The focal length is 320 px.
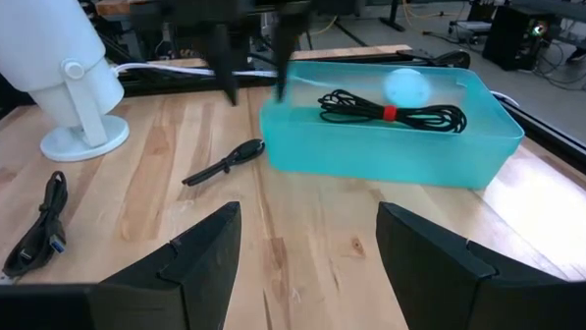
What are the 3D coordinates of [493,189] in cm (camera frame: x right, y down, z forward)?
(20.2, 2.4, 32.7)

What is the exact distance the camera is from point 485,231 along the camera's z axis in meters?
0.282

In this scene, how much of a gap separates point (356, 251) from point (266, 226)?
0.081 meters

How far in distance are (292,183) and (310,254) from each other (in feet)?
0.307

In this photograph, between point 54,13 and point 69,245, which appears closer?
point 69,245

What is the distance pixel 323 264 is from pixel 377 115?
251 millimetres

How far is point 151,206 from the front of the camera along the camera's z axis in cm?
30.8

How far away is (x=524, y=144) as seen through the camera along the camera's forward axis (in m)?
0.395

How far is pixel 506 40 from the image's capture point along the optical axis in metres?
2.828

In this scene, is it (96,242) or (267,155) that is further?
(267,155)

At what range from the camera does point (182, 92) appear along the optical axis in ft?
1.732

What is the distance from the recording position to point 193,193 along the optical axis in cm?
32.3

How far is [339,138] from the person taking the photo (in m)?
0.312

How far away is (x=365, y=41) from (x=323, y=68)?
10.254ft

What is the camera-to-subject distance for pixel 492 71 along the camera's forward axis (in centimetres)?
281.1

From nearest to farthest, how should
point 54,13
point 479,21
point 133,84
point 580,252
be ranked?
1. point 580,252
2. point 54,13
3. point 133,84
4. point 479,21

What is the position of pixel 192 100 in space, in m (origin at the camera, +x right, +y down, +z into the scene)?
(-0.159, -0.102, 0.505)

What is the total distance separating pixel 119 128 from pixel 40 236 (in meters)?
0.193

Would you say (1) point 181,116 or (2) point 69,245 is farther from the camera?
(1) point 181,116

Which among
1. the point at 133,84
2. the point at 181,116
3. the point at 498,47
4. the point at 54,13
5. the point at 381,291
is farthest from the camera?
the point at 498,47

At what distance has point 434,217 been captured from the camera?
0.969 ft

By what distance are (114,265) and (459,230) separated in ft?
0.959

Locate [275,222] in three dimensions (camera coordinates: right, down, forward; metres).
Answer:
(-0.016, 0.052, 0.292)
